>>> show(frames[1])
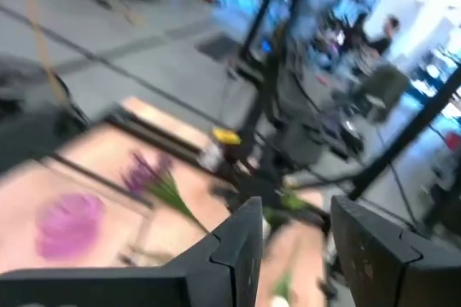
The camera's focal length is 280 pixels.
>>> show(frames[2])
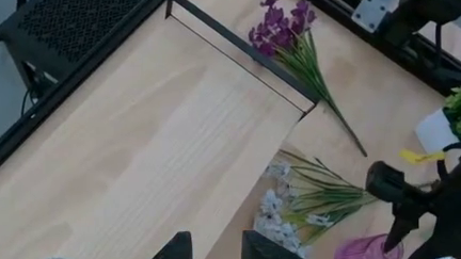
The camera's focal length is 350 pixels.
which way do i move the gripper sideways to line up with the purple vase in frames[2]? right
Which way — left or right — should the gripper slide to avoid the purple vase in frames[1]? right
